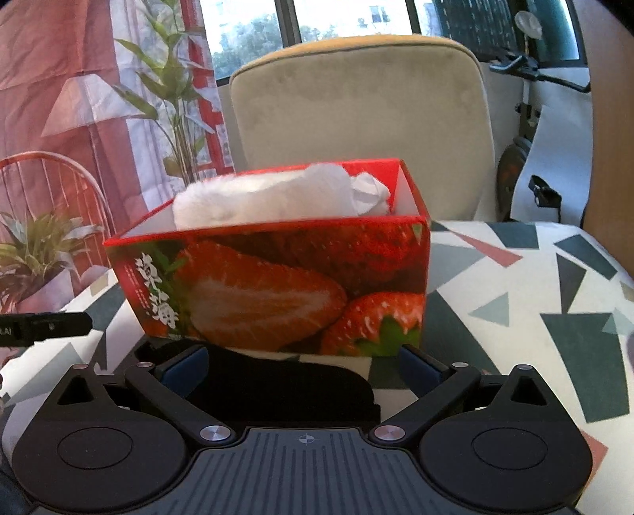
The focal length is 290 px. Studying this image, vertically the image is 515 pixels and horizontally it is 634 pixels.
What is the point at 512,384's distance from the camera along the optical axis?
6.6 cm

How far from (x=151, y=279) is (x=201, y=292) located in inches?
2.28

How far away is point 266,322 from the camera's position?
252 millimetres

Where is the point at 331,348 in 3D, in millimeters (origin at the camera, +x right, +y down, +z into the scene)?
(24, 61, 252)

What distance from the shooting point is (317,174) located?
0.266 metres

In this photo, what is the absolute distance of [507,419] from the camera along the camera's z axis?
52 mm

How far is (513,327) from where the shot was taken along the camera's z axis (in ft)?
0.772

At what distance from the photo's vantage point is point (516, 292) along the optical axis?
0.278m

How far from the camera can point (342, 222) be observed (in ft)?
0.614

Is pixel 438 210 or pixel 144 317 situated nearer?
pixel 144 317

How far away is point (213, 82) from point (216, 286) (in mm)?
857

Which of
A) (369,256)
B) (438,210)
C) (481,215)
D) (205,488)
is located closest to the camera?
(205,488)

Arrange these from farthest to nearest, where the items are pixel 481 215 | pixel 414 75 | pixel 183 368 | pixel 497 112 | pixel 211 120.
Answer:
pixel 481 215 → pixel 497 112 → pixel 211 120 → pixel 414 75 → pixel 183 368

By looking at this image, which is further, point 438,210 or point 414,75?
point 438,210

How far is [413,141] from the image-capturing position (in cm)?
39.8

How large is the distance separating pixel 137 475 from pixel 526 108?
1530mm

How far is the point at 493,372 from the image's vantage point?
20.1 cm

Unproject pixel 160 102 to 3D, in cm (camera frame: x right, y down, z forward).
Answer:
(-36.8, -45.3, 60.4)

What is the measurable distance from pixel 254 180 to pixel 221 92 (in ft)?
5.118

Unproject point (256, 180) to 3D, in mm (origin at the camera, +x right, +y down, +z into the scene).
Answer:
(-56, -118, 344)

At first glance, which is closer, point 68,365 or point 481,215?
point 68,365

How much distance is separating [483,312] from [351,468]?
0.924ft

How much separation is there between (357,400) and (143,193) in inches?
25.96
